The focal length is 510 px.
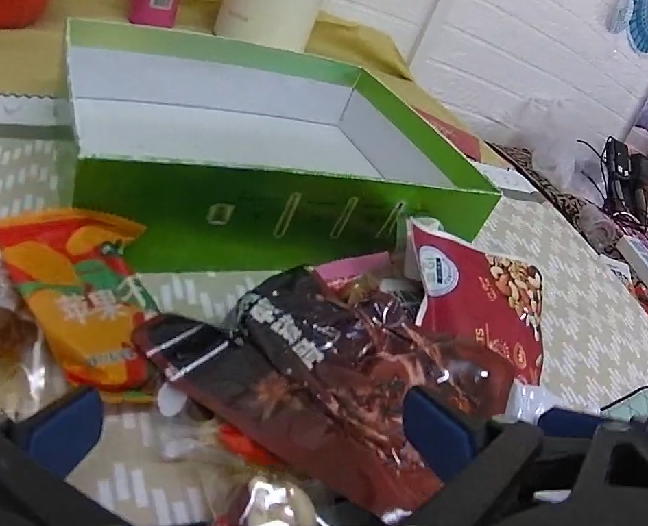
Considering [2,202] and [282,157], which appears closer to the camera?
[2,202]

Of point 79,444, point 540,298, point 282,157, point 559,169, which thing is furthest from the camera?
point 559,169

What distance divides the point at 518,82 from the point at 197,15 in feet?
2.291

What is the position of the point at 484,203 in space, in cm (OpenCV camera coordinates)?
(11.1, -4.0, 33.9)

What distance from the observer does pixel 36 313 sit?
6.73 inches

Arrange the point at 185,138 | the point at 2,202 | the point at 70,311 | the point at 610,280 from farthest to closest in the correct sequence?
the point at 610,280
the point at 185,138
the point at 2,202
the point at 70,311

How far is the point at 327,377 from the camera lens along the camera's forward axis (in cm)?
20.0

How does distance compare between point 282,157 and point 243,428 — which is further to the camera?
point 282,157

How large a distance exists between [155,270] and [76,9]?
1.617ft

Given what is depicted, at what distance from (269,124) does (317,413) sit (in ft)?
1.055

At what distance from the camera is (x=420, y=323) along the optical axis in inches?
9.42

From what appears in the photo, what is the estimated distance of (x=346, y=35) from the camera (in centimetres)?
76.0

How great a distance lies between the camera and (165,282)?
0.253 metres

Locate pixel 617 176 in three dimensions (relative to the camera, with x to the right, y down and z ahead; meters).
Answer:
(0.703, -0.204, 1.060)

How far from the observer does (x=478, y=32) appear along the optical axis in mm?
880

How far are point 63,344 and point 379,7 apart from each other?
783mm

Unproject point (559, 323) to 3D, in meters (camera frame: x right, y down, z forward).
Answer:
(0.192, 0.048, 0.383)

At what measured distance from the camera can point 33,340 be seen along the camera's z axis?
0.566 ft

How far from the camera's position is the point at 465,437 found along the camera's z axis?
10.7 centimetres

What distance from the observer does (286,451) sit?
17.1 cm

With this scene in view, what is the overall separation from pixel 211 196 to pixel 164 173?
1.12 inches

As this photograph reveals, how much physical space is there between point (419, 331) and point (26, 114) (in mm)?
313

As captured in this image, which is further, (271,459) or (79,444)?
(271,459)
